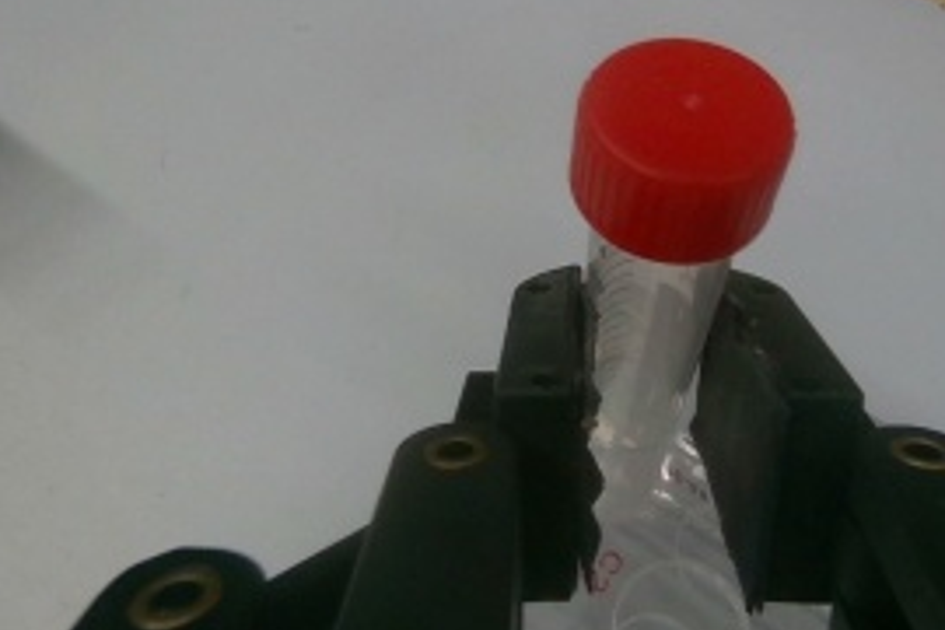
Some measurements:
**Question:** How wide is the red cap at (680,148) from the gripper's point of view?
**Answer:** About 16 millimeters, judging by the image.

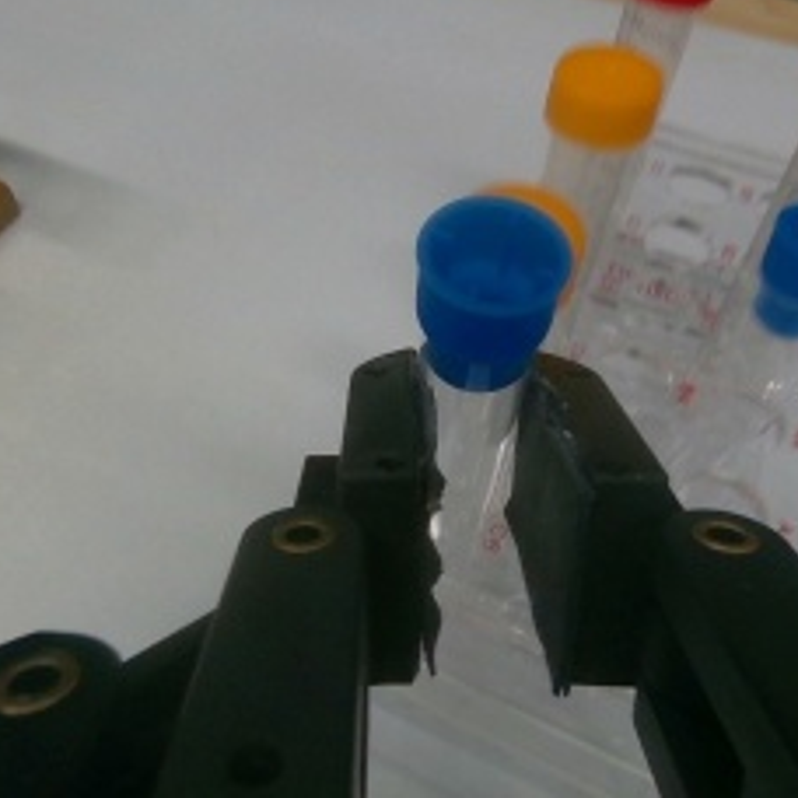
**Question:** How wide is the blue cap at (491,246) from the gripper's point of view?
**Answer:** About 14 millimeters, judging by the image.

